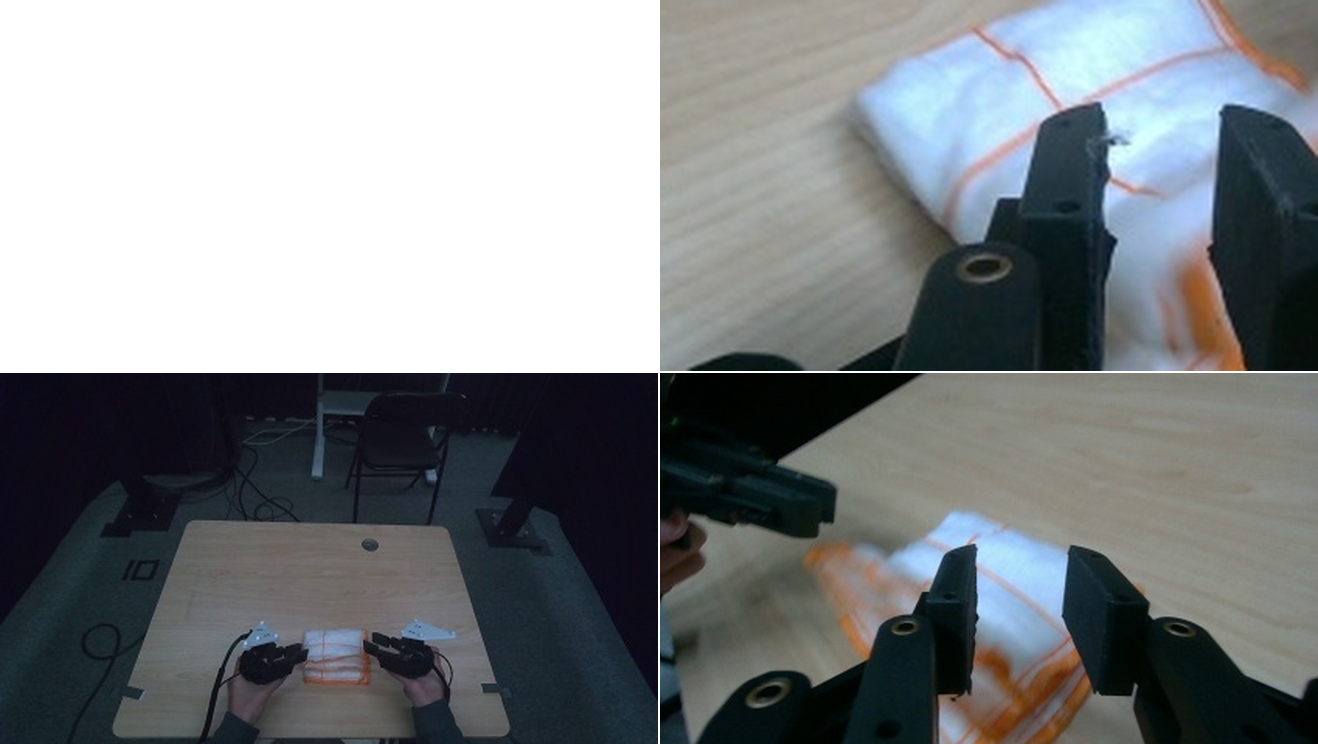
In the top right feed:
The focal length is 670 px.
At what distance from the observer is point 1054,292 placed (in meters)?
0.079

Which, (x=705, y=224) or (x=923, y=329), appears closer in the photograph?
(x=923, y=329)

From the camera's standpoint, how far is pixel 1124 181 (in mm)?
187

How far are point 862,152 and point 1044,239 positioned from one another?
0.124 m

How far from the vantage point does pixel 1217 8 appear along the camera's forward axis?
0.791 feet

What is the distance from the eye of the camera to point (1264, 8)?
0.900 feet

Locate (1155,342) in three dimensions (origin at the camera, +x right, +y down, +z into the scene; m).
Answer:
(0.042, 0.039, 0.168)

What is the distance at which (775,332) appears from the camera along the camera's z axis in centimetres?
16.3

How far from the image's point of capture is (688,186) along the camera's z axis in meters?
0.178

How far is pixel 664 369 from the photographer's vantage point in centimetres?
15.5

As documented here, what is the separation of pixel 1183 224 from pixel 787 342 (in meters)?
0.099

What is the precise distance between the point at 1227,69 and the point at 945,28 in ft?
0.315

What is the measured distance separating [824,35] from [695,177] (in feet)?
0.194

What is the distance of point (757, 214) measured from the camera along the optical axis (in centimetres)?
17.7

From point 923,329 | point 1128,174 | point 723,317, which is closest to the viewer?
point 923,329

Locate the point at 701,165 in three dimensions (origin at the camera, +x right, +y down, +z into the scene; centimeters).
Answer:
(-7.1, -0.6, 18.2)

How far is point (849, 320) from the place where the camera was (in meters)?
0.168

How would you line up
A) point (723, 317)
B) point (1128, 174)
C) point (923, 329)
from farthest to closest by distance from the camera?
point (1128, 174) → point (723, 317) → point (923, 329)

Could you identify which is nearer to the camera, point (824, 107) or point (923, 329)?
point (923, 329)

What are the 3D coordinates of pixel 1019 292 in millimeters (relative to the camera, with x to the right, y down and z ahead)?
(3, 11, 69)

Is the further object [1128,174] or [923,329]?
[1128,174]

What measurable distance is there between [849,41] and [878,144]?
4.9cm

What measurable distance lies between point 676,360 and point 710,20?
0.100m
